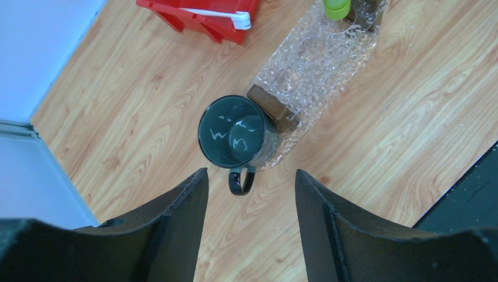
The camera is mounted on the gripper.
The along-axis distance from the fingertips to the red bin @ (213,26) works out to 28.4 cm.
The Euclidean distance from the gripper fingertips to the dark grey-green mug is 24.8 cm.
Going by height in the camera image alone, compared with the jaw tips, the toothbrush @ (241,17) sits higher.
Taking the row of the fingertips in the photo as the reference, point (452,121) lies above it.
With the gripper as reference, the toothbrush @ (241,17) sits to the left.
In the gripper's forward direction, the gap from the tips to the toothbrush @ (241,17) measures 28.5 cm.
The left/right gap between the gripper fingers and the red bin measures 5.8 cm to the left.
